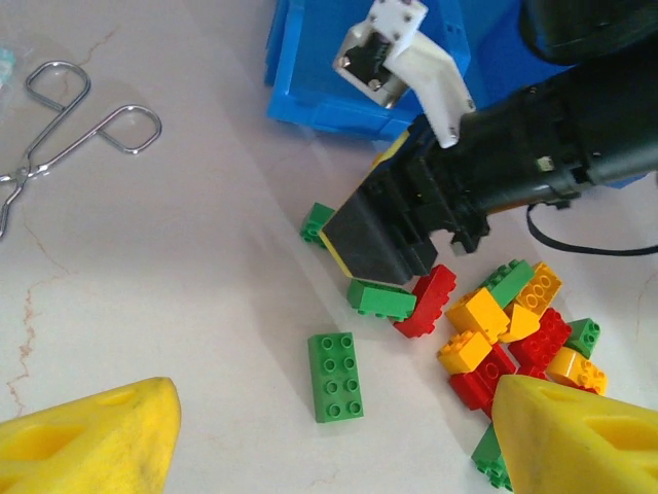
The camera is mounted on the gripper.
[request] teleop here, will the flat green brick fit between the pads at 1.8 cm open?
[reply] nope
[request] What length does the flat green brick have (centimetres)? Use a full sentence.
[reply] Measured along its longest side, the flat green brick is about 6.2 cm.
[request] Along the viewing direction, how far away is the flat green brick (centimetres)? Use a full sentence.
[reply] The photo places the flat green brick at a depth of 30.2 cm.
